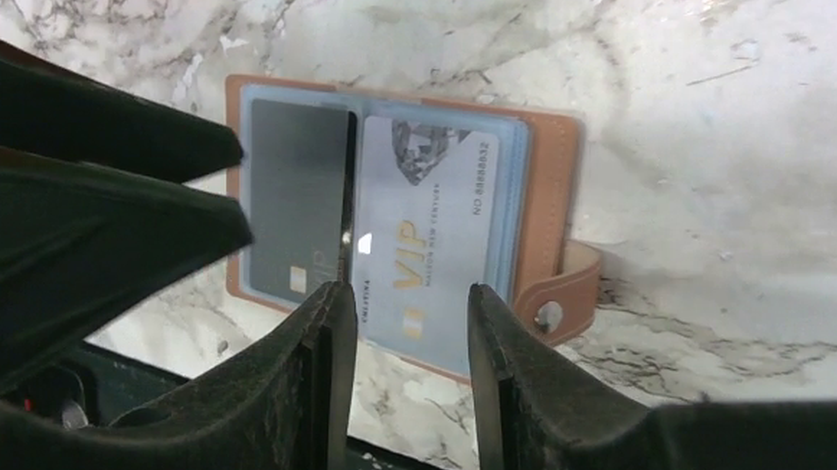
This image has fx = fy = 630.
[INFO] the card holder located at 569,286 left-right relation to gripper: Right.
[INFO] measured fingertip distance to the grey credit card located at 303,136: 12.5 cm.
